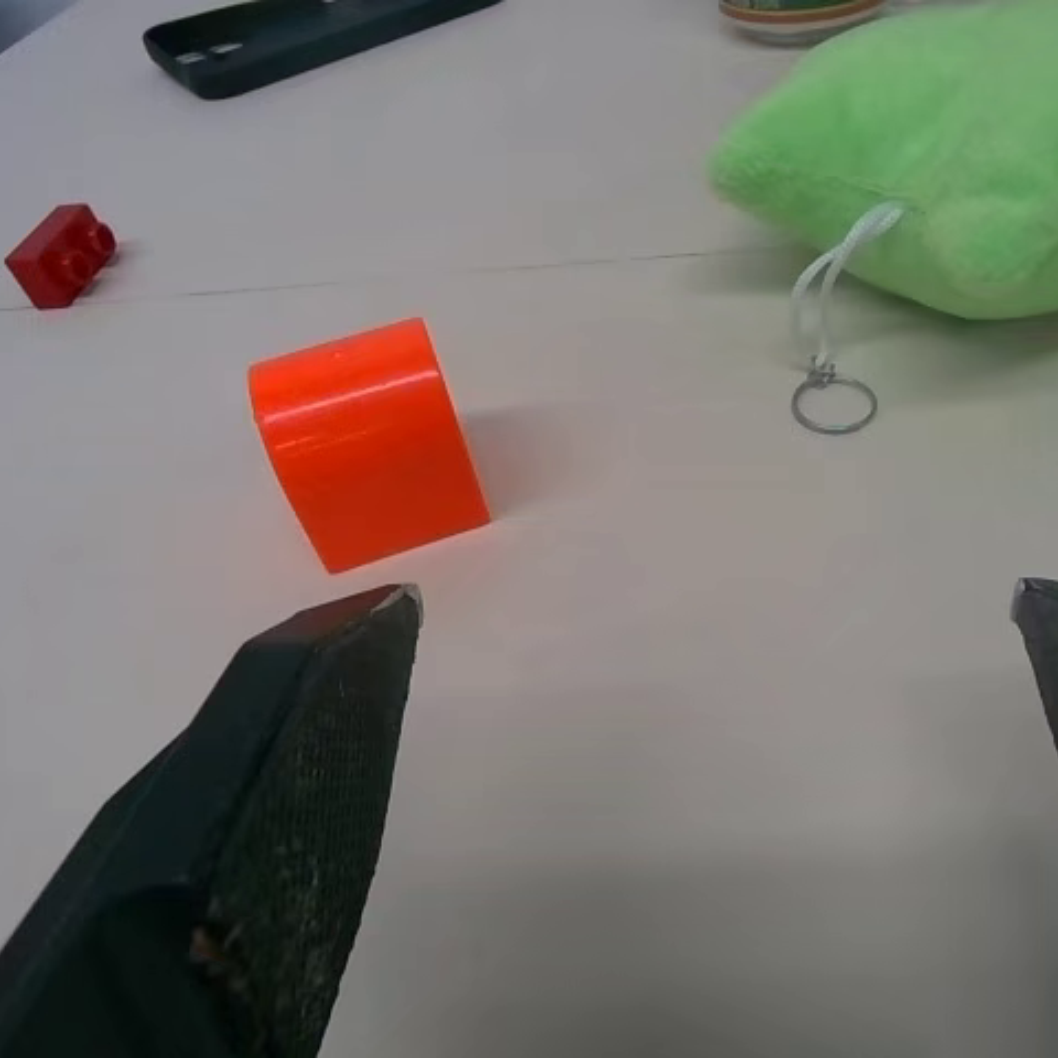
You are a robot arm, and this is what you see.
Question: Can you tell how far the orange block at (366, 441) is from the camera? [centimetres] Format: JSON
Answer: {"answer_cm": 15.4}

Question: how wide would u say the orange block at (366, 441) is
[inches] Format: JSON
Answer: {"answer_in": 1.3}

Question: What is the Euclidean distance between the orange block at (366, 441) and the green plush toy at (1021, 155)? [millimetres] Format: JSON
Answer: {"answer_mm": 130}

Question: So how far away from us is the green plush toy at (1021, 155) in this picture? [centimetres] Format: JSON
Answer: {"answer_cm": 15.9}

